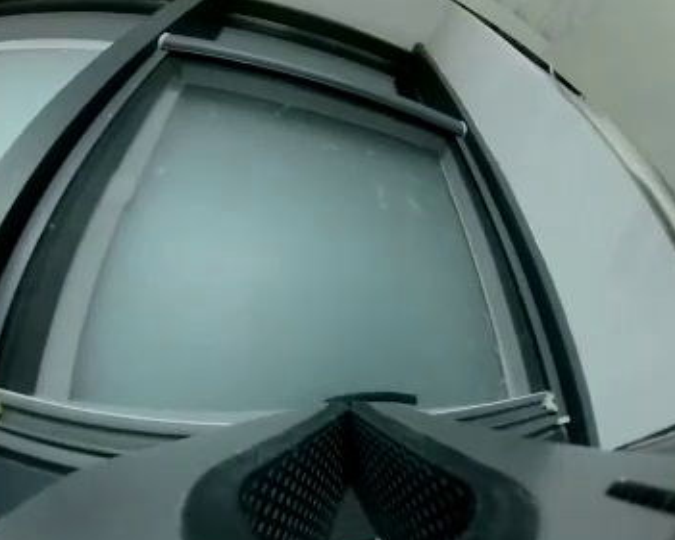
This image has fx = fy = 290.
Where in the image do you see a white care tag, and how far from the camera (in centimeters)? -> I don't see the white care tag anywhere in the frame.
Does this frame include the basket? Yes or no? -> no
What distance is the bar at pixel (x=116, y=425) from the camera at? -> approx. 25.2 cm
